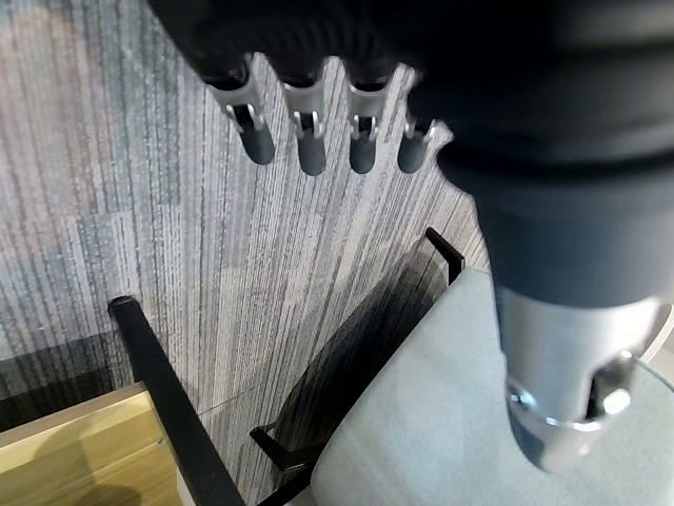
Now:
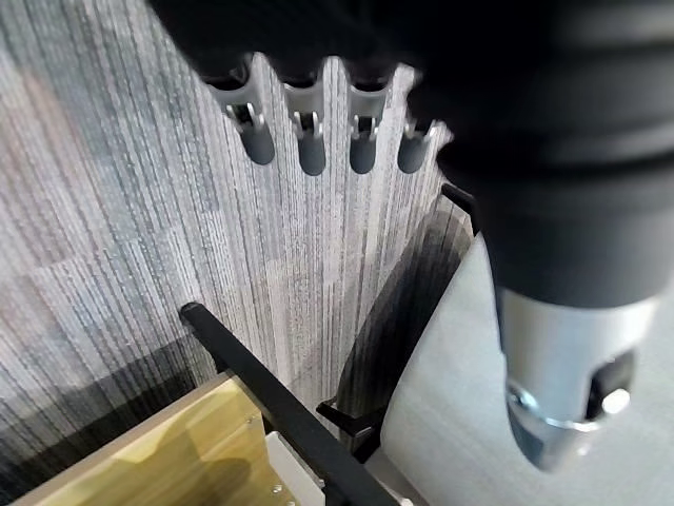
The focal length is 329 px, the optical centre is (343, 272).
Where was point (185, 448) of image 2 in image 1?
[74, 460]
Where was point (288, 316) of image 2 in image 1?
[237, 330]
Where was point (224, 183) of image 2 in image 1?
[191, 179]
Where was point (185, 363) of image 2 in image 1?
[106, 360]
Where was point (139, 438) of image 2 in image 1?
[16, 440]
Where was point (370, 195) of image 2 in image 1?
[351, 223]
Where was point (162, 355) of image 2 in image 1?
[80, 348]
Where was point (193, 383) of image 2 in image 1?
[110, 384]
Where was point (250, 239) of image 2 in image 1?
[209, 242]
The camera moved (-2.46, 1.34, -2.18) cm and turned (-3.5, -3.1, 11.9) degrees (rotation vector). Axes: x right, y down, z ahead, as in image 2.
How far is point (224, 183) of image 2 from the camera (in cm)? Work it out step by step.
In image 1: (191, 179)
Lens distortion: small
Corrected for the turn = (191, 179) rotated by (3.5, 3.1, -11.9) degrees = (192, 191)
Shift in x = 192 - 224 = -32 px
Pixels from centre = 192 - 343 = -151 px
Depth = (focal length * move right - pixels from centre * move ahead) / shift = (329 * (-2.46) - (-151) * (-2.18)) / (-32) = (-809.34 - 329.18) / (-32) = -1138.52 / (-32) = 35.6 cm
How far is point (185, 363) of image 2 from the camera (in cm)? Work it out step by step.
In image 1: (106, 360)
Lens distortion: small
Corrected for the turn = (106, 360) rotated by (3.5, 3.1, -11.9) degrees = (156, 379)
Shift in x = 156 - 185 = -29 px
Pixels from centre = 156 - 343 = -187 px
Depth = (focal length * move right - pixels from centre * move ahead) / shift = (329 * (-2.46) - (-187) * (-2.18)) / (-29) = (-809.34 - 407.66) / (-29) = -1217 / (-29) = 42.0 cm
